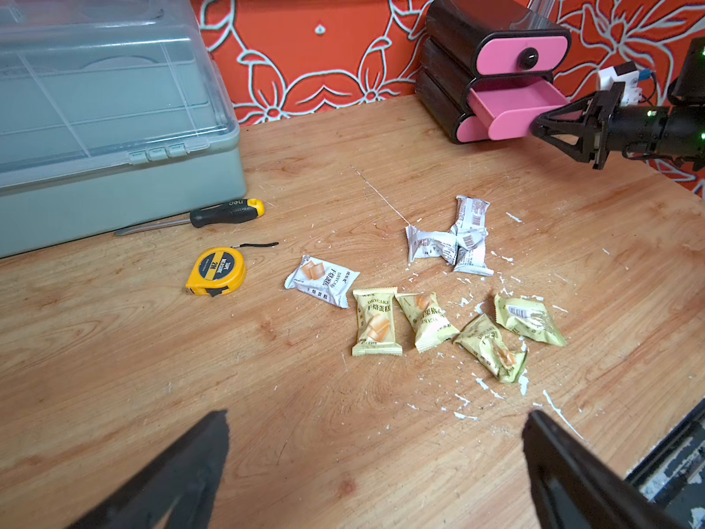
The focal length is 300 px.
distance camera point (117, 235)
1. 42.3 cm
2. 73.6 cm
1
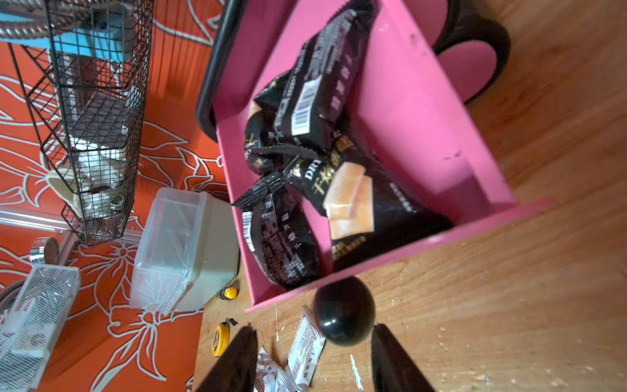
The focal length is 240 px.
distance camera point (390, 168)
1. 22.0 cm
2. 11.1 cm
2
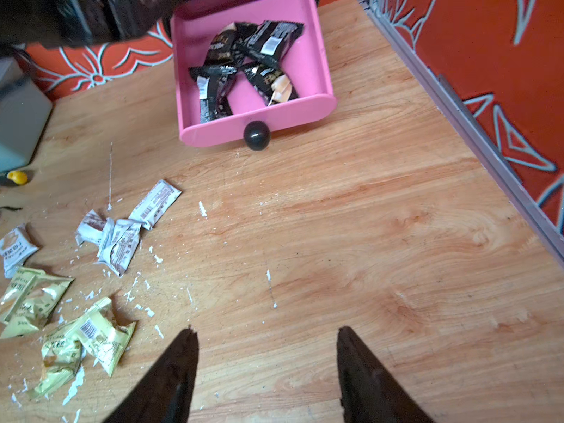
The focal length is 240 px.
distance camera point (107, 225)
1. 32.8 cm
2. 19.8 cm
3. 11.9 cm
1
